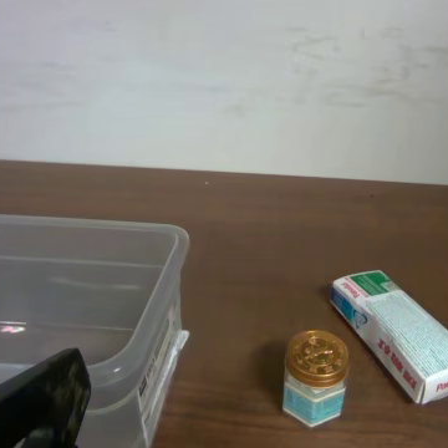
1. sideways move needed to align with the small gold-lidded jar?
2.1 cm to the right
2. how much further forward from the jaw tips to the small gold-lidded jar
12.2 cm
